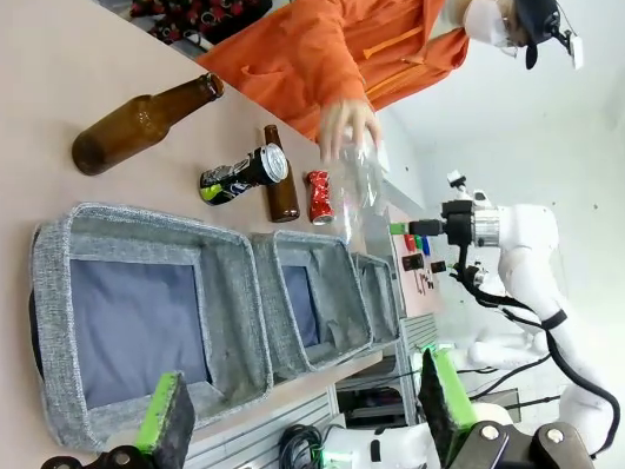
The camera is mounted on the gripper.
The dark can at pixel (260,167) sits 57.0 cm from the camera.
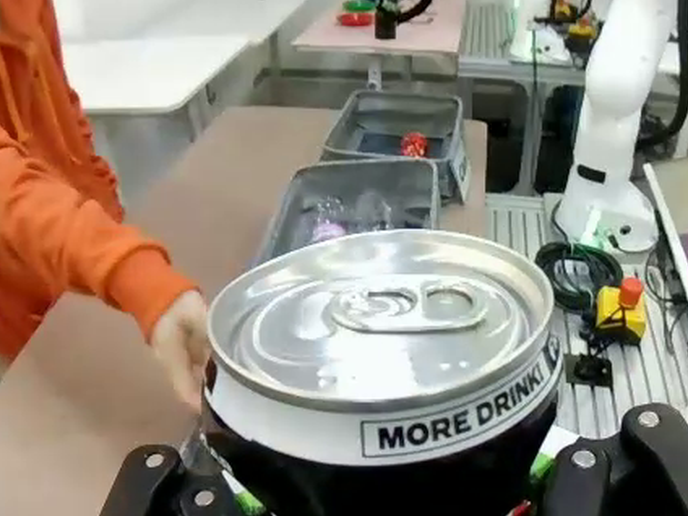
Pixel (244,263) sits 85.8 cm from the camera.
